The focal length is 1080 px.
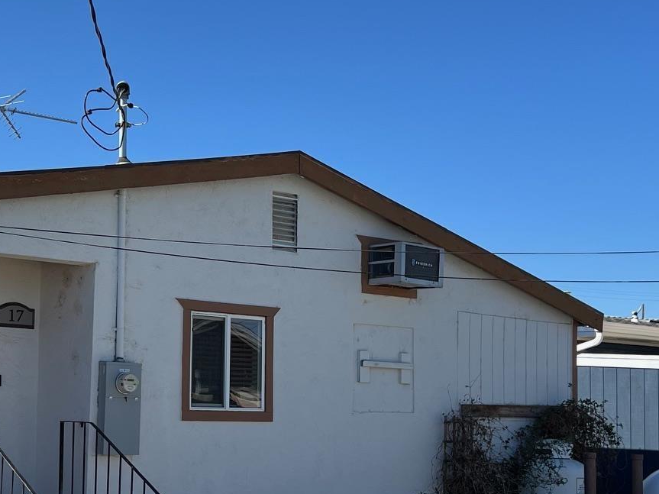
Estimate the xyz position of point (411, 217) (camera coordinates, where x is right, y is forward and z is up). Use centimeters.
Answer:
(84, 1164, 30)

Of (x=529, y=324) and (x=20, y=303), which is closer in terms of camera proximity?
(x=20, y=303)

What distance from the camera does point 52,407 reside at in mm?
9270

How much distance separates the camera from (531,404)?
1289cm

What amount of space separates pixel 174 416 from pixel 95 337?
1.09 m

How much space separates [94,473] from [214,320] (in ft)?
6.14

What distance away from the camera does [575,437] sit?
41.6 ft

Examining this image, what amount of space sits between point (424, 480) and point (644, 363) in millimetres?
5055

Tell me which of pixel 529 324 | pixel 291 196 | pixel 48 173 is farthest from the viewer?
pixel 529 324

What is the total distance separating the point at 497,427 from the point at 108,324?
526 centimetres

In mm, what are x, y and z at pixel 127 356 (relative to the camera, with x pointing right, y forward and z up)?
(-1747, 9162, -947)

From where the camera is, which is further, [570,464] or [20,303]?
[570,464]

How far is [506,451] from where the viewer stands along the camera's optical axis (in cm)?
1246

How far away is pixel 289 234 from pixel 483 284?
2.86m

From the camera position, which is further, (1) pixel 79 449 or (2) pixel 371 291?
(2) pixel 371 291

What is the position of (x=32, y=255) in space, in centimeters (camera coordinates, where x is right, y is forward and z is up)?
(-243, 864, -6)

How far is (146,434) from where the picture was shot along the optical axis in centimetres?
926

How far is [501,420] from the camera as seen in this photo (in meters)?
12.5

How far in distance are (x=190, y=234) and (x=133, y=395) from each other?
1669 mm

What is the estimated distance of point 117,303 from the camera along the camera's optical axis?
913 centimetres

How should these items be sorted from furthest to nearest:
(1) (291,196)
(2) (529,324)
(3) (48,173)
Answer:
(2) (529,324)
(1) (291,196)
(3) (48,173)

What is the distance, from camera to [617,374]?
15.5m

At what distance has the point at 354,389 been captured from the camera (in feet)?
36.0
